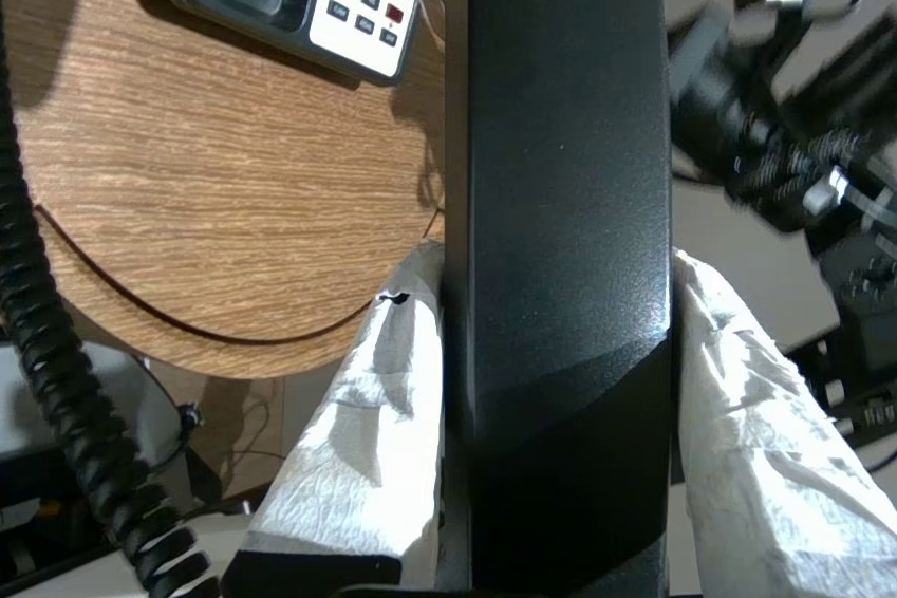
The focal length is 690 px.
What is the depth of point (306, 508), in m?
0.065
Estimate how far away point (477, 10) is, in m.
0.091
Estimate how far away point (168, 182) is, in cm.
31.2
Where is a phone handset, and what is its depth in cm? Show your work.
Pixel: (565, 230)
Opposite edges: (445, 283), (668, 281)
Span in the image = √((668 − 445)² + (283 − 281)²) = 223 px
True span ≈ 3.0 cm
Depth = focal length × true span / span in the image = 690 × 3.0 / 223 = 9.3 cm
